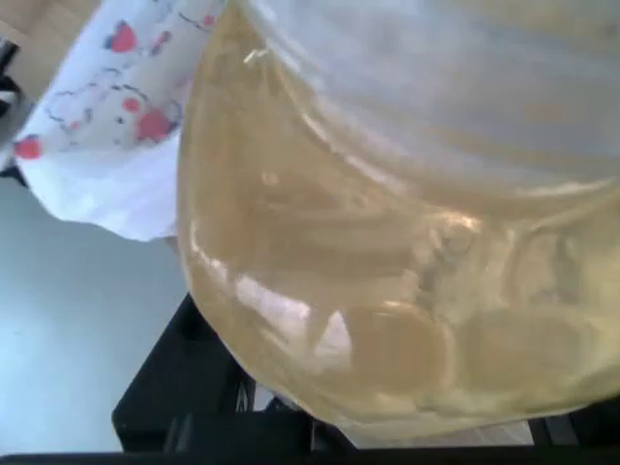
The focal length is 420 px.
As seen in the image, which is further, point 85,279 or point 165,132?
point 85,279

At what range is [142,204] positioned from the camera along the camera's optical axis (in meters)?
0.36

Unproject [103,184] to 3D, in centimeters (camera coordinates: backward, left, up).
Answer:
(-39.9, 18.9, 4.5)

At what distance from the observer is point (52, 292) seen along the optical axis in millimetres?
1647

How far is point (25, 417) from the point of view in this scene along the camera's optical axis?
1.53m

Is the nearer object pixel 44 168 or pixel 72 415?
pixel 44 168

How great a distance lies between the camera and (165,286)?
1.41 m

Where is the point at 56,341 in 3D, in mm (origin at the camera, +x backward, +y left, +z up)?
(-1566, 907, -392)

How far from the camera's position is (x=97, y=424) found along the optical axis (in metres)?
1.39

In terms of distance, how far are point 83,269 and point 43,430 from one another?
0.56 meters

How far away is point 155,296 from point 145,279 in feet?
0.27

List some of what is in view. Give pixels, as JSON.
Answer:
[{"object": "bottle", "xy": [442, 286]}]

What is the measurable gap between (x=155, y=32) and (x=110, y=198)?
16.7 cm

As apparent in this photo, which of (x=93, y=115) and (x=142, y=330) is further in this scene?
(x=142, y=330)

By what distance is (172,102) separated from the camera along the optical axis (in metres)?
0.45

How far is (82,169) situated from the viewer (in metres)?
0.41

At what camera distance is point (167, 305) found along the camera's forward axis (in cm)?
138.2

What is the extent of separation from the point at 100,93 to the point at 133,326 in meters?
1.17
